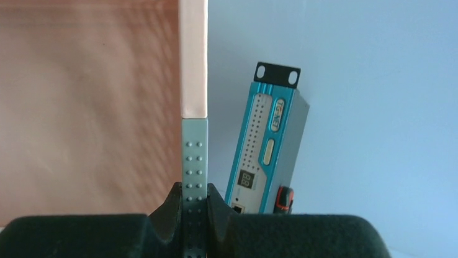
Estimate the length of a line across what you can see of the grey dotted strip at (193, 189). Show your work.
Actual size ≈ 1.0 cm
Edge pixels: (182, 189), (206, 189)
Apparent size = 206 − 182 = 24 px
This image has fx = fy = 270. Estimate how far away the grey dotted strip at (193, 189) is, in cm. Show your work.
Distance from the camera = focal length × actual size ÷ apparent size = 270 × 1.0 ÷ 24 = 11.2 cm
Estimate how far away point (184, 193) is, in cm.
11.2
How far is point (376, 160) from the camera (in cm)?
46.0
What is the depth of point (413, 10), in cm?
38.0
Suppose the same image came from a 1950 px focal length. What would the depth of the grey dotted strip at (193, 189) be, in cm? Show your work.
Distance from the camera = focal length × actual size ÷ apparent size = 1950 × 1.0 ÷ 24 = 81.2 cm
